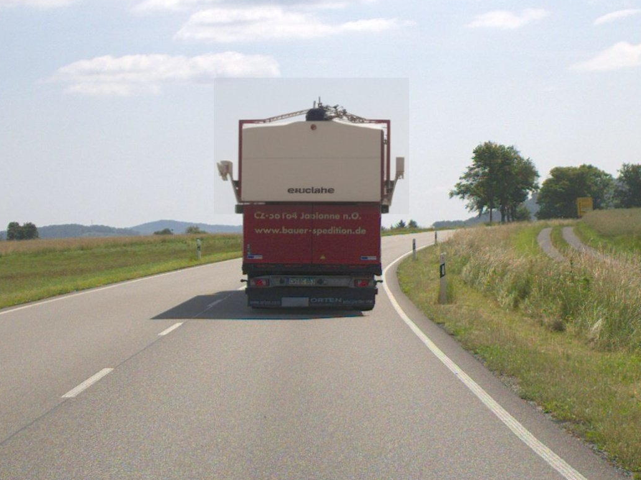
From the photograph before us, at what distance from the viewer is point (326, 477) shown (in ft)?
43.5

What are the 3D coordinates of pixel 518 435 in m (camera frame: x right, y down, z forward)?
(1.48, 1.46, 15.94)

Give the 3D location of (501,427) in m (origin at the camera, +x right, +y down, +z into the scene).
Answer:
(1.41, 1.45, 16.60)

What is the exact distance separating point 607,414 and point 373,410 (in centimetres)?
203

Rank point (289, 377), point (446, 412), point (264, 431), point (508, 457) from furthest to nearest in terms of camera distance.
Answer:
point (289, 377) > point (446, 412) > point (264, 431) > point (508, 457)

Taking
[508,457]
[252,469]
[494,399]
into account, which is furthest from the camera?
[494,399]

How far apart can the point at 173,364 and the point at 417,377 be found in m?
3.17

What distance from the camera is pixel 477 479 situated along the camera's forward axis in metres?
13.2

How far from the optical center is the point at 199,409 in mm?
18049

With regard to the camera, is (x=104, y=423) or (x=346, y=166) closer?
(x=104, y=423)

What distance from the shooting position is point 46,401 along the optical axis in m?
18.8

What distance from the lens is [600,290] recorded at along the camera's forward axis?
1349 inches

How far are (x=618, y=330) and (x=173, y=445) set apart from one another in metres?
15.7

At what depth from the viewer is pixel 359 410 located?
711 inches

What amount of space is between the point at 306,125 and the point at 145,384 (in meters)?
18.0

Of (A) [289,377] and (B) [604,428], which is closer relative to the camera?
(B) [604,428]

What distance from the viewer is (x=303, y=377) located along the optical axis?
21.9 metres

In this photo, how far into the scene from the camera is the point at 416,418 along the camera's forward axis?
17.5 m

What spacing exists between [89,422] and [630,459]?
4506 millimetres

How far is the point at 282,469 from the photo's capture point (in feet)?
44.5

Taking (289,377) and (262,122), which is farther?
(262,122)

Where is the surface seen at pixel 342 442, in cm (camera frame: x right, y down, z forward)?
(16, 145, 1533)

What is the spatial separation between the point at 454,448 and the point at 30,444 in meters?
2.98
